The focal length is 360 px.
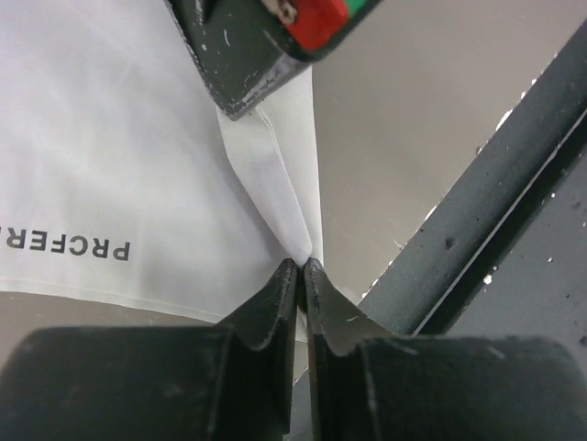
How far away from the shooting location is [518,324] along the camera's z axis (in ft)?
0.553

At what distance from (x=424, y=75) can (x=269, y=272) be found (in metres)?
0.114

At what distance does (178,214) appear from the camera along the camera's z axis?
0.491 ft

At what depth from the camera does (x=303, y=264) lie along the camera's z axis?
150mm

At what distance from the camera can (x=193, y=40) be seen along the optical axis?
98mm

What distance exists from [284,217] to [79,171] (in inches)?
3.37

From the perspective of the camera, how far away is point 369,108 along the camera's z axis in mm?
160

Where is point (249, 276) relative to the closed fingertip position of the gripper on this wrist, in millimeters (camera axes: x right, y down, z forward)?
(-22, 4, 5)

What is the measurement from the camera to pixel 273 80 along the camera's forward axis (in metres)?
0.073

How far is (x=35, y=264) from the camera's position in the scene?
0.467 feet

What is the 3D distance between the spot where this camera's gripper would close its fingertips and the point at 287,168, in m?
0.042

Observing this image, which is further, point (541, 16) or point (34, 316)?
point (541, 16)

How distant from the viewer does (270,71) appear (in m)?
0.075

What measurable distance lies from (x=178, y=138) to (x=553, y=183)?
0.583 ft

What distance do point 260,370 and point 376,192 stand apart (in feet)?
0.410

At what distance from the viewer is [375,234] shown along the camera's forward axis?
6.36 inches

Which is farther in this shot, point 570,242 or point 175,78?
point 570,242

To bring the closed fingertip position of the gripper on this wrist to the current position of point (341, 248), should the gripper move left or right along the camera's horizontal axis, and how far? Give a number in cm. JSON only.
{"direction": "right", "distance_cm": 1.8}

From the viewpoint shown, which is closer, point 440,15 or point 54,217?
point 54,217

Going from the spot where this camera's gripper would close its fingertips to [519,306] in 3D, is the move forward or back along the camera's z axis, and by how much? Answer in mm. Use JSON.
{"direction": "forward", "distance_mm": 19}

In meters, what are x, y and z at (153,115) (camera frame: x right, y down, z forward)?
(-0.060, -0.044, 0.148)

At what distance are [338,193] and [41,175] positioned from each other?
0.122 meters

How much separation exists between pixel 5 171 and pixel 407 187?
0.550 feet

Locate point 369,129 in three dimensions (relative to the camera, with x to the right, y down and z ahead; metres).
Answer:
(0.032, -0.041, 0.160)

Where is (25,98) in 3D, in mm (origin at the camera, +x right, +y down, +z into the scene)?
(-109, -49, 141)
